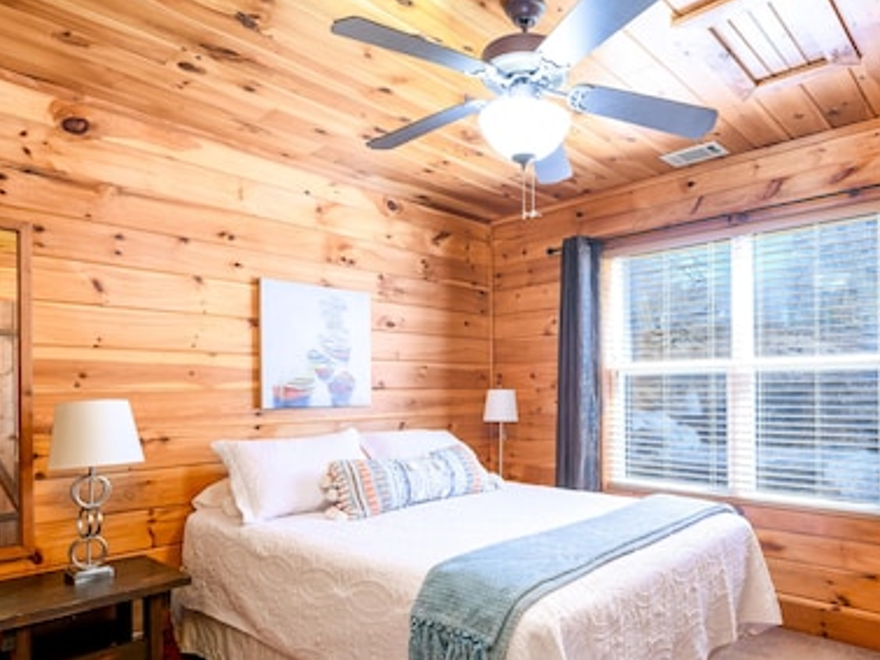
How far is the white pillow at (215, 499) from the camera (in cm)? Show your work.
Edge pixels: (190, 502), (235, 502)
True size ≈ 20.8 cm
Size in the image = 235 - 190 = 45 px
Focal length ≈ 640 px
Distance = focal length * true size / size in the image = 640 * 20.8 / 45 = 295.8 cm
